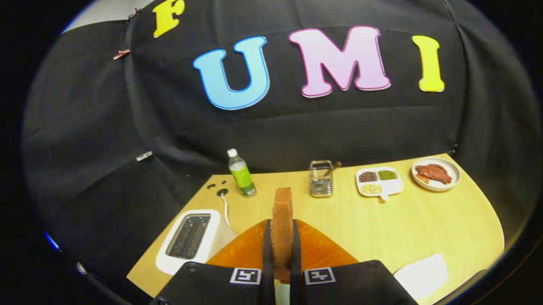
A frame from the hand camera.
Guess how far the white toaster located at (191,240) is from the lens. I'd estimate 0.283 m.
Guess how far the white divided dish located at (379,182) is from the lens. I'd estimate 0.507 m.
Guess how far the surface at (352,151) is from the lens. I'd estimate 0.681 m.
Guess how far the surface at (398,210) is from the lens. I'd estimate 0.391 m.
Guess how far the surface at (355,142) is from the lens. I'd estimate 0.662 m.
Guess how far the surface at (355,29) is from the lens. I'd estimate 0.444 m.
